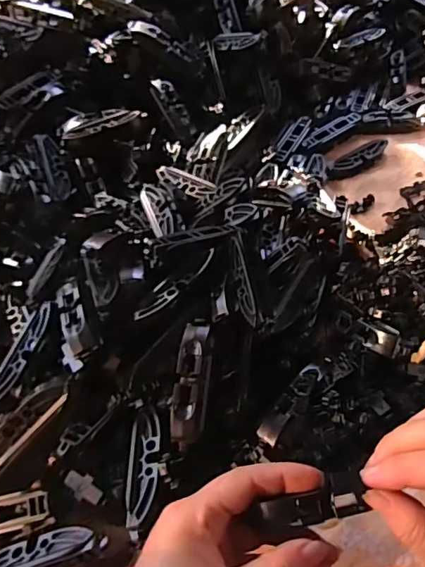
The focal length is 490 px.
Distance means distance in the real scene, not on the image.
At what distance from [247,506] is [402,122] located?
0.45 meters

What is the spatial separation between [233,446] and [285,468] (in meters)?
0.07

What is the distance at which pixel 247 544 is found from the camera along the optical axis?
251mm

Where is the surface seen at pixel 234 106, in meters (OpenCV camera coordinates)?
(0.029, -0.188, 0.534)

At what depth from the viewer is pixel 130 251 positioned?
373 mm

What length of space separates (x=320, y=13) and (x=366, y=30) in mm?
59

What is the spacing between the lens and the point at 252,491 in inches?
9.48

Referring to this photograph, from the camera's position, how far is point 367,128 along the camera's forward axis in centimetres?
52.1

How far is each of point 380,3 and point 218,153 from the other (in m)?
0.33

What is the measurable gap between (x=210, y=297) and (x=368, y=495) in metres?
0.17

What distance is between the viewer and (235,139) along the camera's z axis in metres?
0.49

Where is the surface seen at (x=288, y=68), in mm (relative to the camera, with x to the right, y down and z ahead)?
(89, -237, 544)

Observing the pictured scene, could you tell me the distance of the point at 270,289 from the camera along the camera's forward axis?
34.2cm

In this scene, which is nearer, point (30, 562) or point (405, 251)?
point (30, 562)

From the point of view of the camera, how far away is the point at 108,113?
19.75 inches

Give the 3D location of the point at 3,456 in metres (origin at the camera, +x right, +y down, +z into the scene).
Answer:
(-0.121, 0.105, 0.318)

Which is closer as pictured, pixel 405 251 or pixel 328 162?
pixel 405 251

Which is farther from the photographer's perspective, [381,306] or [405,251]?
[405,251]

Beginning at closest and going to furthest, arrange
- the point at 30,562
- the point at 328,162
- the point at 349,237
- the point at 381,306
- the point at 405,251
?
the point at 30,562 → the point at 381,306 → the point at 405,251 → the point at 349,237 → the point at 328,162

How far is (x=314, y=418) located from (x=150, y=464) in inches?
4.14

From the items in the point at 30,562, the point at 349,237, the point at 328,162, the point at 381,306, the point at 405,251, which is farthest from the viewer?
the point at 328,162

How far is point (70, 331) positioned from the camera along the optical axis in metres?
0.33

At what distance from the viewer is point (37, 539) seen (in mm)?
293
